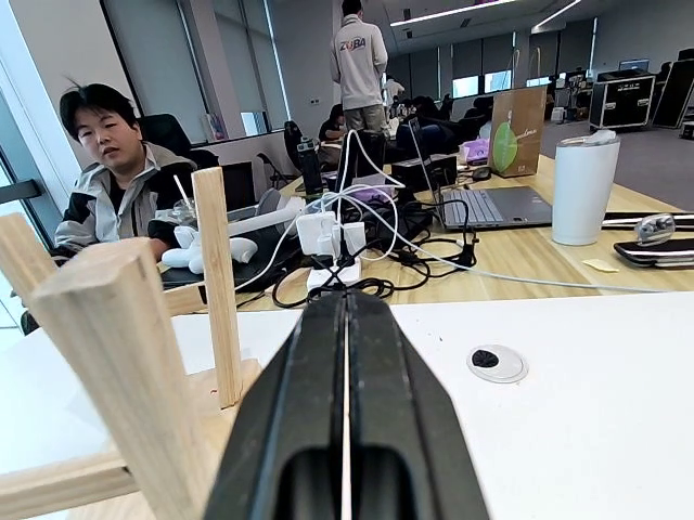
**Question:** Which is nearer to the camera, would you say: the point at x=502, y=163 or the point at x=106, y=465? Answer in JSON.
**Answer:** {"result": "point at x=106, y=465"}

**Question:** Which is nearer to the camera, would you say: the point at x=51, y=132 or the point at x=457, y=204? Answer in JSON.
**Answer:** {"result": "point at x=457, y=204"}

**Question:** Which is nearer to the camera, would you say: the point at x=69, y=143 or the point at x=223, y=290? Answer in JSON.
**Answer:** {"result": "point at x=223, y=290"}

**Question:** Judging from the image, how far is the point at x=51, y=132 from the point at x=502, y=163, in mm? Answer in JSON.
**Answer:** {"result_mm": 1659}

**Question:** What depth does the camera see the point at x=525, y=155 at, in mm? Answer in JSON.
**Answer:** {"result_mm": 1081}

